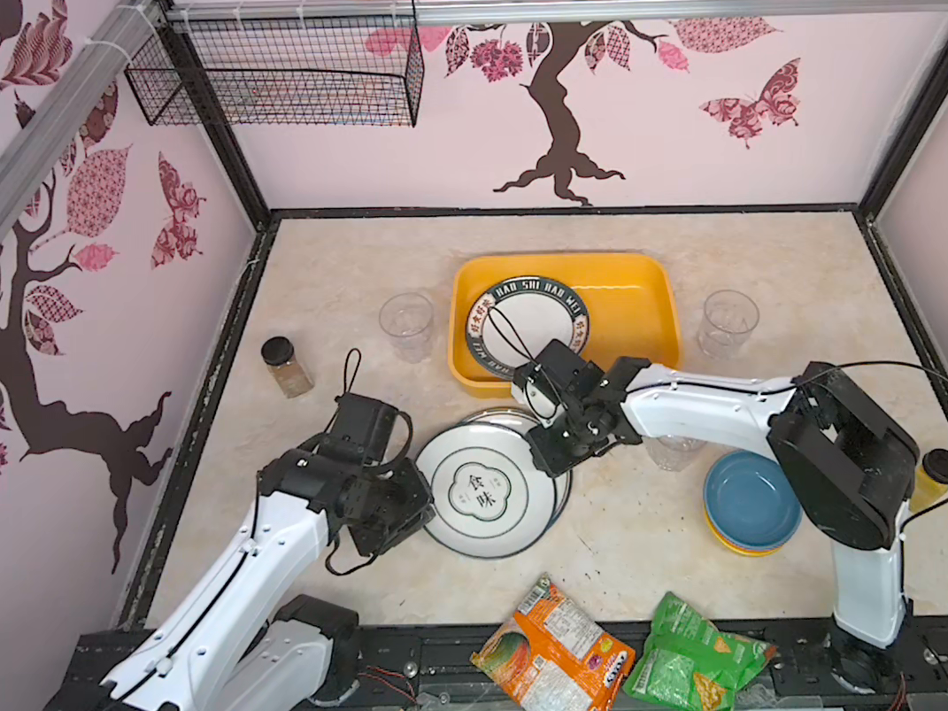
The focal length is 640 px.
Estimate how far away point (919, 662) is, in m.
0.754
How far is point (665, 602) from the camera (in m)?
0.798
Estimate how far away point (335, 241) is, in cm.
120.3
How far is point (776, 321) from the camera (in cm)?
107.8
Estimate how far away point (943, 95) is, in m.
1.045
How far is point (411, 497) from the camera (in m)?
0.737
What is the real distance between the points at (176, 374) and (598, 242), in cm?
72.2
